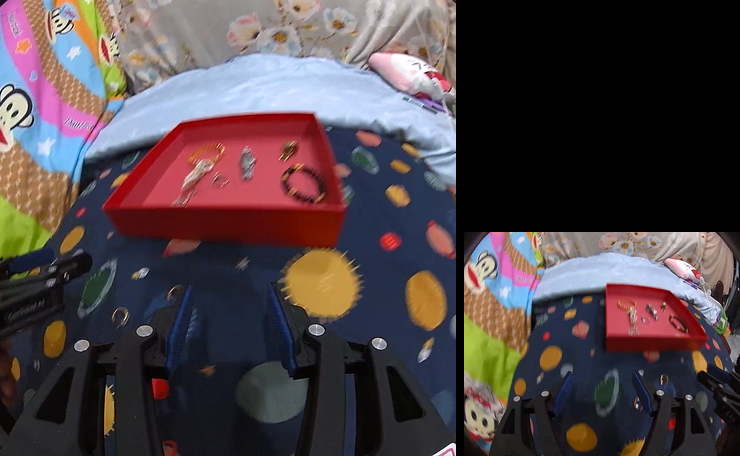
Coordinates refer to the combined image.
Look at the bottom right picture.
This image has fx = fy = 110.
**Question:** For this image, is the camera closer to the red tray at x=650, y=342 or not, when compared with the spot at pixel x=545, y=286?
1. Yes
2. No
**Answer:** 1. Yes

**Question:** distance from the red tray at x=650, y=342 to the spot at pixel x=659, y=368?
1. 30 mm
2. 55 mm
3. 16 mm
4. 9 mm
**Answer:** 2. 55 mm

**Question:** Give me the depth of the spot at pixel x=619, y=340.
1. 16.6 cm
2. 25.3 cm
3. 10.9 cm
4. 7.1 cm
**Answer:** 1. 16.6 cm

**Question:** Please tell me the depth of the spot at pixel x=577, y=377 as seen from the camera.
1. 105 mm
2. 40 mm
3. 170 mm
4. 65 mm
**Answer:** 3. 170 mm

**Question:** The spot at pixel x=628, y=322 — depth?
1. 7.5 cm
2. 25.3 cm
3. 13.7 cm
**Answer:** 2. 25.3 cm

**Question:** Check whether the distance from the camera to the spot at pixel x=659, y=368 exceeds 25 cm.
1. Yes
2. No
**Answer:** 2. No

